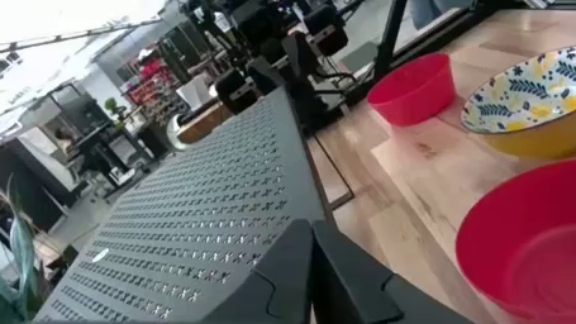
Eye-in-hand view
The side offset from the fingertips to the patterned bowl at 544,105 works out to 23.2 centimetres to the right.
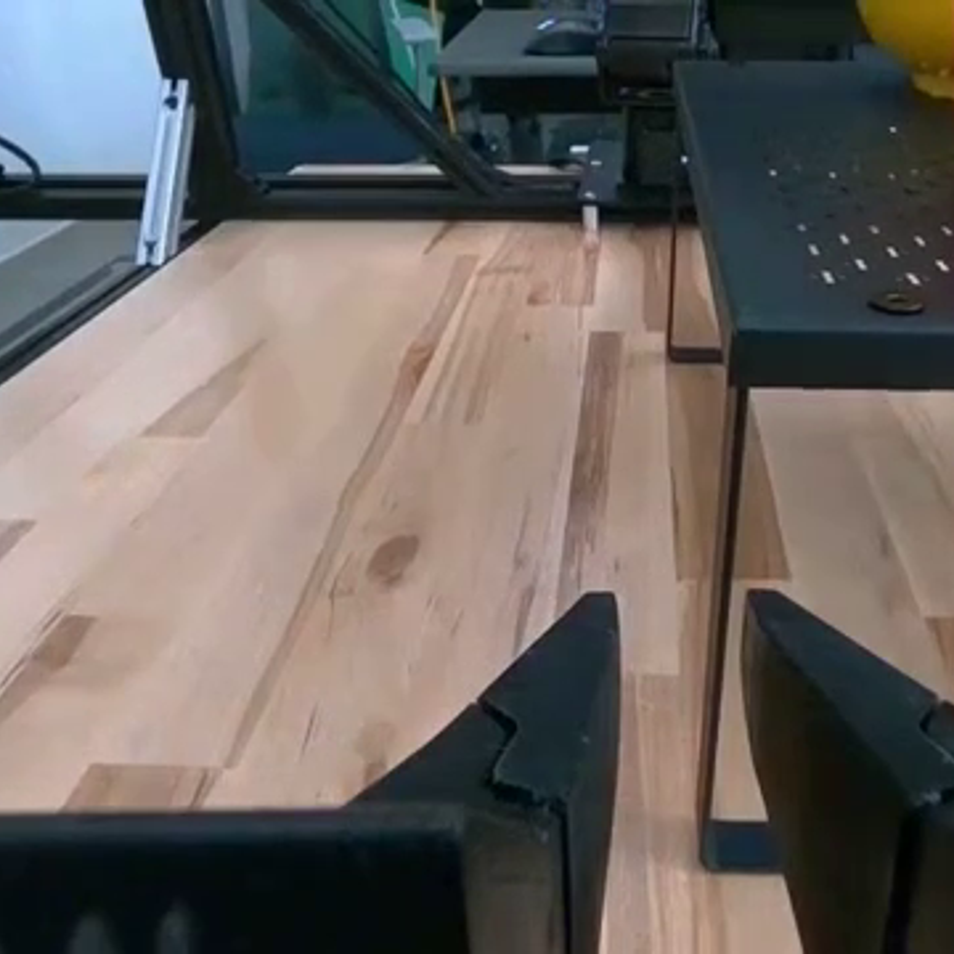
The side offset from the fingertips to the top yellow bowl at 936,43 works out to 11.2 centimetres to the right.
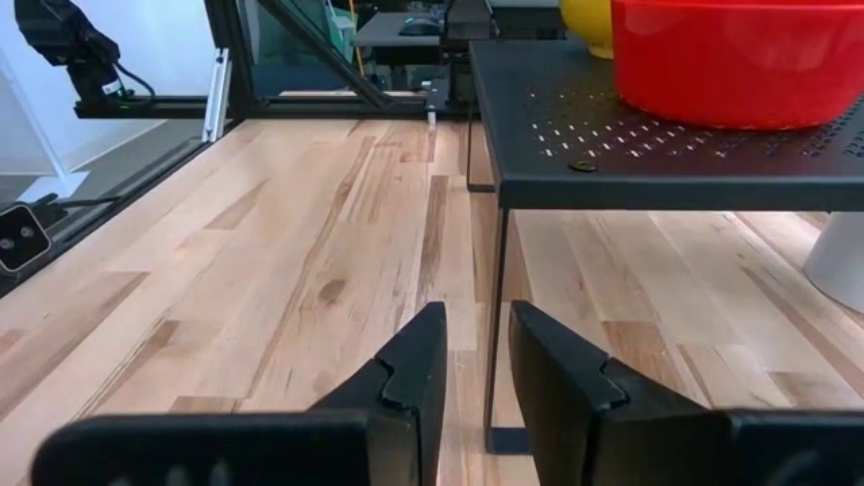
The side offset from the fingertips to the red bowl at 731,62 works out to 10.7 centimetres to the right.
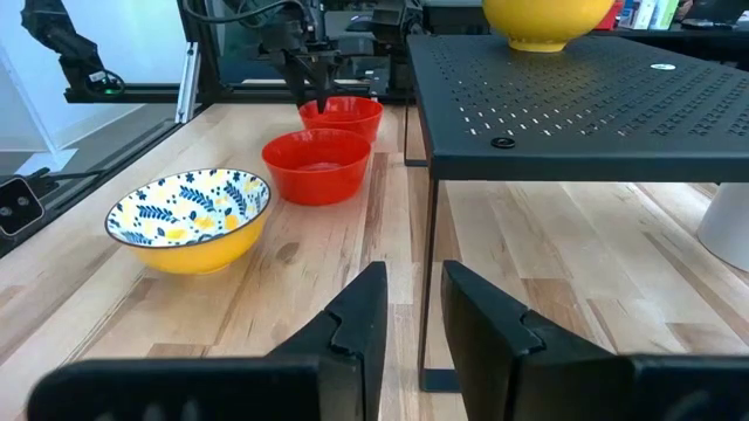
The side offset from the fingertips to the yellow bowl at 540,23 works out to 12.1 centimetres to the right.
